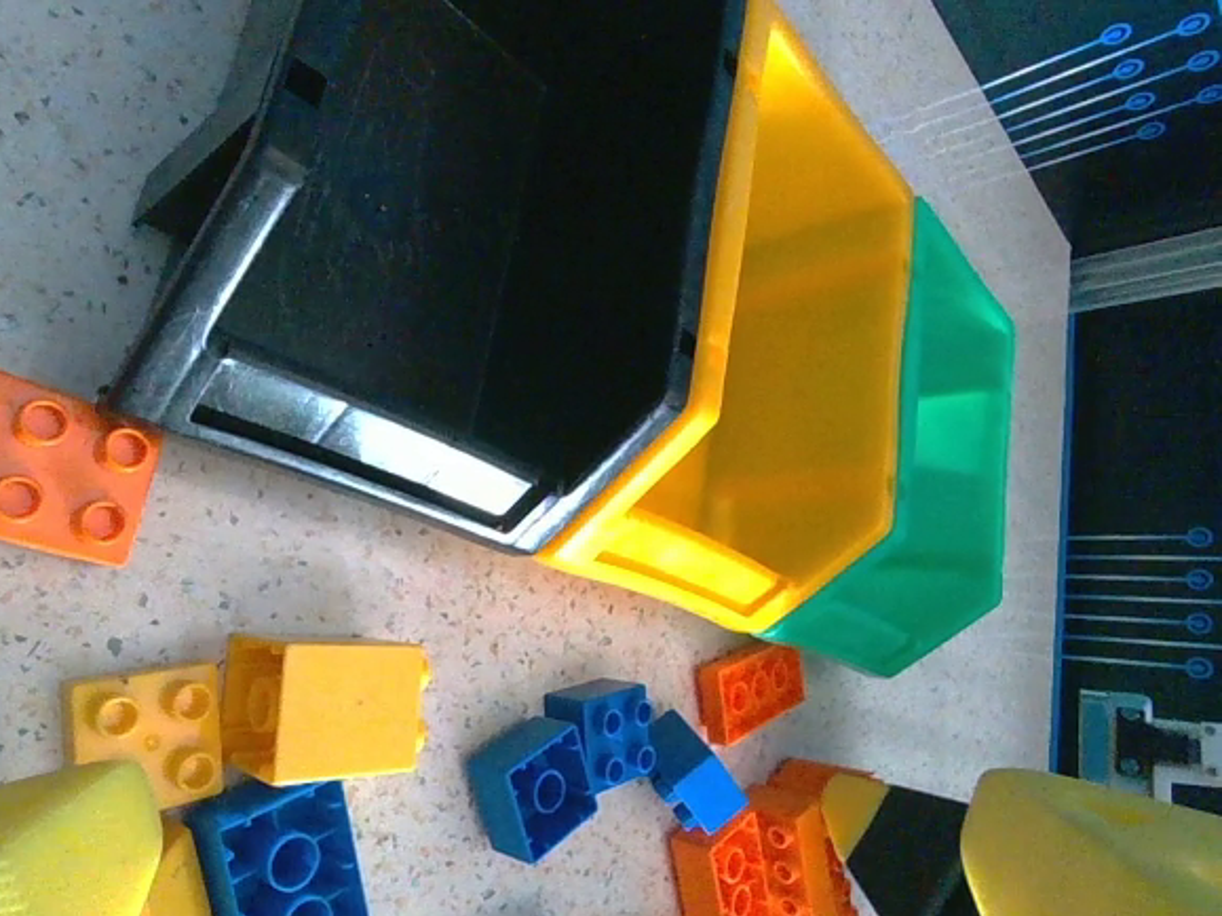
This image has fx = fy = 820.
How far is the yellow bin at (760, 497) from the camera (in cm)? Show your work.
True span: about 18.2 cm
Opposite edges: (688, 609), (869, 135)
Span in pixels = sqrt((869 - 688)^2 + (609 - 135)^2) = 507 px
Depth = focal length * true span / span in pixels = 820 * 18.2 / 507 = 29.4 cm
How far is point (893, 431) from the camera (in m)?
0.298
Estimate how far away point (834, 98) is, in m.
0.277
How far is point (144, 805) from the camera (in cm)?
9.1
